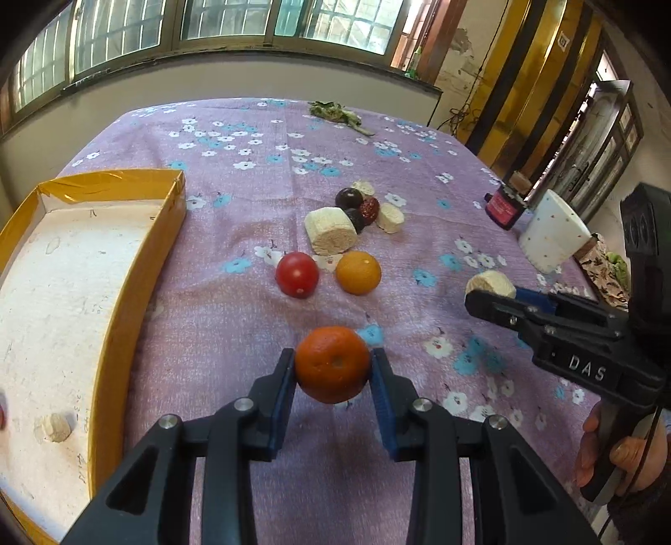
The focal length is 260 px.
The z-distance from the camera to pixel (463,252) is 10.5 in.
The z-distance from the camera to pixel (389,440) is 2.8 in.
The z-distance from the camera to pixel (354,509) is 4.1 in.
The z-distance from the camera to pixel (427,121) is 45.3 in.
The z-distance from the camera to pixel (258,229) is 8.2 in.
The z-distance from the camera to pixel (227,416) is 2.7 in.
